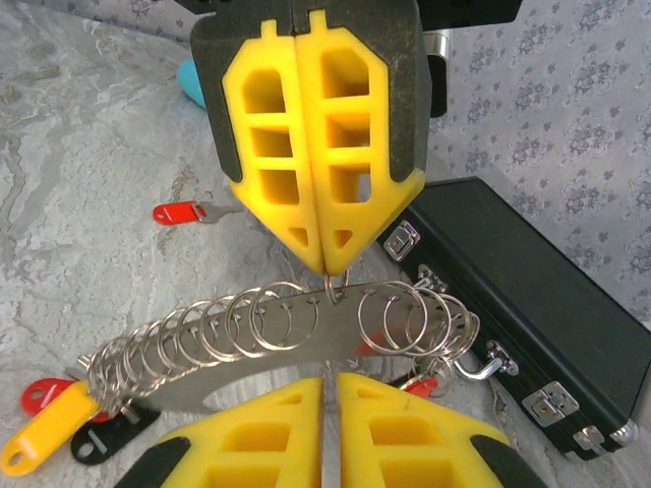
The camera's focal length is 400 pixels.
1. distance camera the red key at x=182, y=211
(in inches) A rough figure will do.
14 in
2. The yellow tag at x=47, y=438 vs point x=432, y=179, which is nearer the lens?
the yellow tag at x=47, y=438
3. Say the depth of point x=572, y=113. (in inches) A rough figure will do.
23 in
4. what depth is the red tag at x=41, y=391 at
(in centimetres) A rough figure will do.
21 cm
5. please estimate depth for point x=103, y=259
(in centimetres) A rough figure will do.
28 cm
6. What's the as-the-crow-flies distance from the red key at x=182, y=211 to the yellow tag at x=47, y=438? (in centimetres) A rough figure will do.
20 cm
